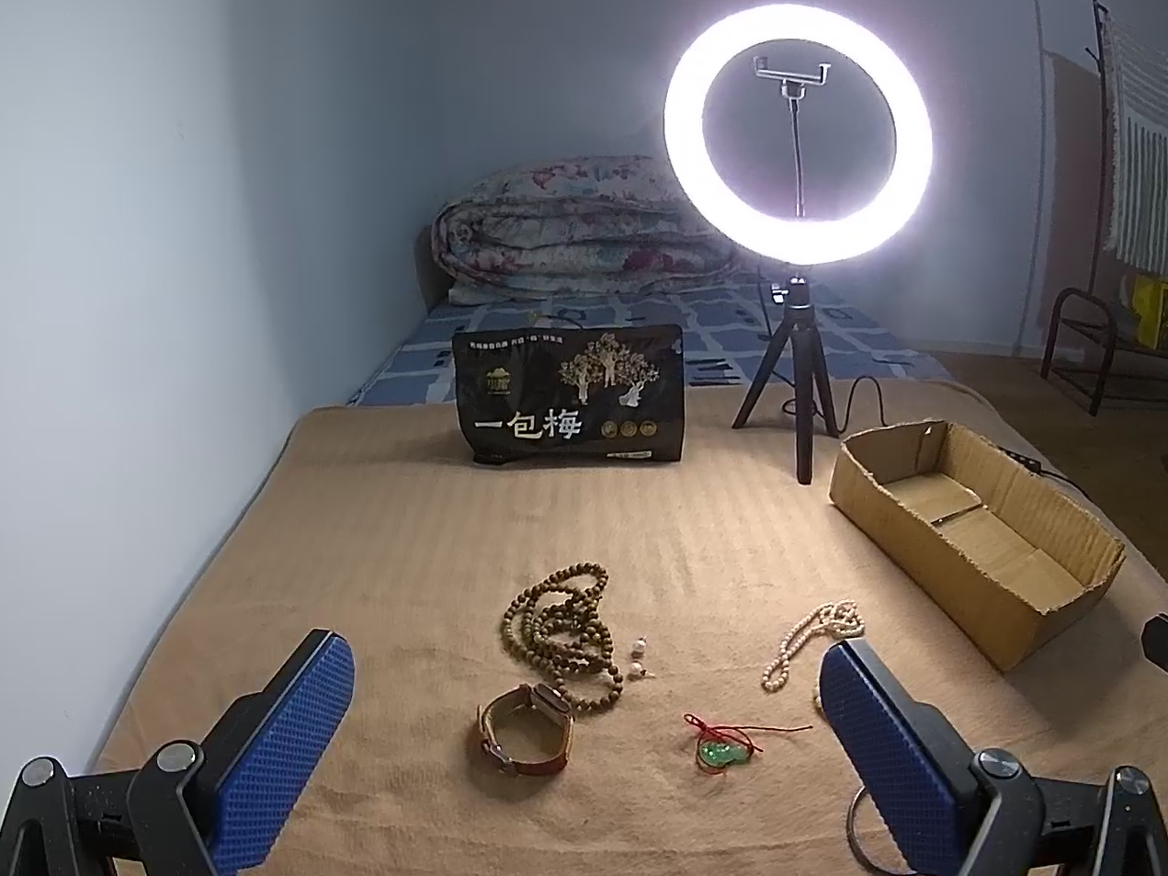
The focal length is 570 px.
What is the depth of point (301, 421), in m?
0.705
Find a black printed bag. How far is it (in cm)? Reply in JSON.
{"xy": [602, 393], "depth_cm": 57.1}
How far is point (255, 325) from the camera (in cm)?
59.1
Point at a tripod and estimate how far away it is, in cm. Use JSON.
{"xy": [796, 331], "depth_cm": 53.6}
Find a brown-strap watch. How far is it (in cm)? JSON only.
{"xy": [525, 696], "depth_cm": 33.9}
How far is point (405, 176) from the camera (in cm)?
110.9
